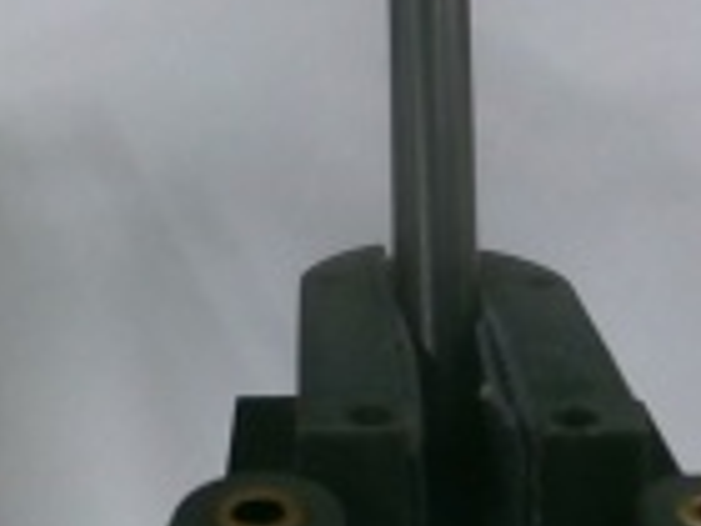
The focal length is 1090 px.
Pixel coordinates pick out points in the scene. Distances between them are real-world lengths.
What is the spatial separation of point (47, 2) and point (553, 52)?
21.6cm

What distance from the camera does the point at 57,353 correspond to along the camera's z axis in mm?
279

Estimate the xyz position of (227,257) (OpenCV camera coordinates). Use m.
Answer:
(-0.034, -0.001, 0.300)

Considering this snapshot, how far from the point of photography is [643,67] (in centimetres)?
34.7

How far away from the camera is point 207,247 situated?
30.5 cm

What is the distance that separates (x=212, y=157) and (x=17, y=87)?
3.90 inches

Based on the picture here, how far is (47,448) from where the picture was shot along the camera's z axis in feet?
0.832

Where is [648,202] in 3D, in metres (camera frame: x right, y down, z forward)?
(0.080, -0.016, 0.295)

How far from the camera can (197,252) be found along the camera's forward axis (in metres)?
0.304

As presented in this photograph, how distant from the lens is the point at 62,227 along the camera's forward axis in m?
0.322

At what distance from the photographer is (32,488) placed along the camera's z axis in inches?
9.65

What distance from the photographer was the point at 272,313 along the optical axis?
11.03 inches
